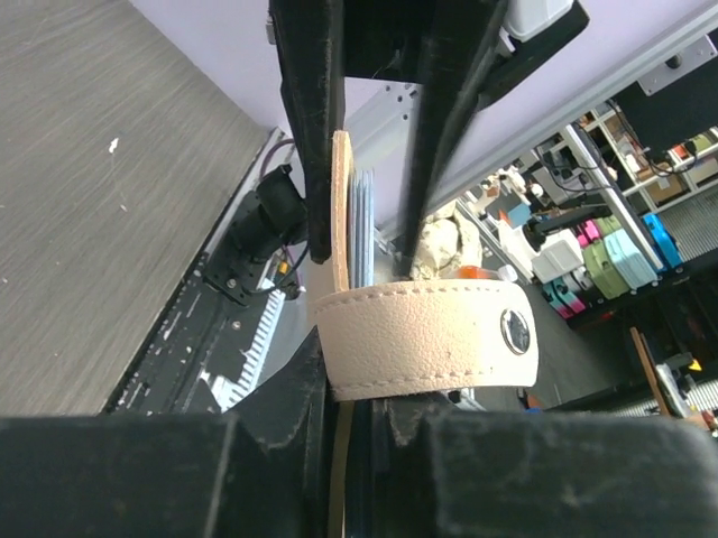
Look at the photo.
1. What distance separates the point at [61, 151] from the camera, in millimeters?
519 mm.
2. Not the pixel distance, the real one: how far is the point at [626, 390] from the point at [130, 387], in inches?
127.9 in.
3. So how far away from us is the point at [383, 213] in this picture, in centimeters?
95.6 cm.
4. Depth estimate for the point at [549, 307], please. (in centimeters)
457.8 cm.
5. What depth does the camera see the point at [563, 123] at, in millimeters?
799 mm.
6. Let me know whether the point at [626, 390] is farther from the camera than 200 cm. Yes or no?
Yes.
